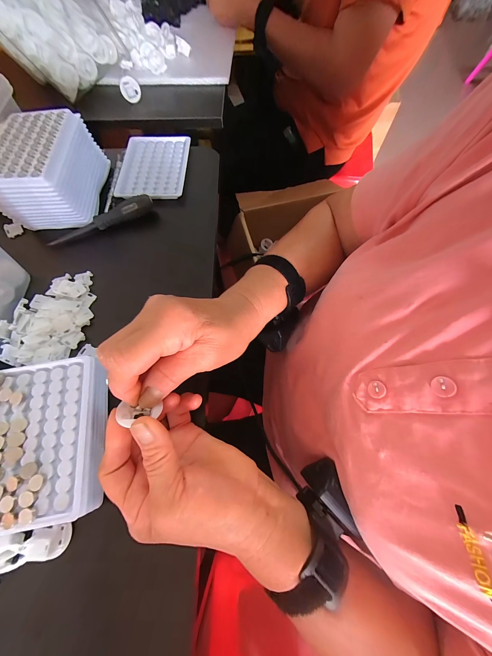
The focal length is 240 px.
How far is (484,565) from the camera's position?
126 mm

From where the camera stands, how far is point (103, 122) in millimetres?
414

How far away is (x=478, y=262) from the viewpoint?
0.467ft

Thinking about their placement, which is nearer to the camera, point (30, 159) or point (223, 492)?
point (223, 492)

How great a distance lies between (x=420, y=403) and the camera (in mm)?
157

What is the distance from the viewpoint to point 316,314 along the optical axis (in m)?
0.247

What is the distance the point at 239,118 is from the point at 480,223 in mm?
672

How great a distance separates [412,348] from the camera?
164 mm

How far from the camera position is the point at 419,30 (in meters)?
0.486

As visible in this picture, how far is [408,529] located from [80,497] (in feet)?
0.783

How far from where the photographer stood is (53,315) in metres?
0.266

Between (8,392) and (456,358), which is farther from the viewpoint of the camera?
(8,392)

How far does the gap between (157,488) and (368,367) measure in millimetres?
173

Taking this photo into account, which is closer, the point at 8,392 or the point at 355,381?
the point at 355,381

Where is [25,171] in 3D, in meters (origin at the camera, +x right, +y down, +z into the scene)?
(-0.248, -0.175, 0.266)

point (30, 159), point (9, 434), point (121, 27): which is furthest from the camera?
point (121, 27)

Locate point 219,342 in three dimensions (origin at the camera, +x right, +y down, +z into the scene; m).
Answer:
(-0.019, 0.011, 0.172)

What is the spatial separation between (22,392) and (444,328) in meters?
0.341

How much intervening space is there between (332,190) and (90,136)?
48.9 cm

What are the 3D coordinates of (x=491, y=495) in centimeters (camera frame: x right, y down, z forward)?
(13.2, 9.0, 12.8)

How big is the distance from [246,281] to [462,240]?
0.166m

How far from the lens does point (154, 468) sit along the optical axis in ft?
0.524

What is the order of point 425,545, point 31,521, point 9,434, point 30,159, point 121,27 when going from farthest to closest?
point 121,27 → point 30,159 → point 9,434 → point 31,521 → point 425,545
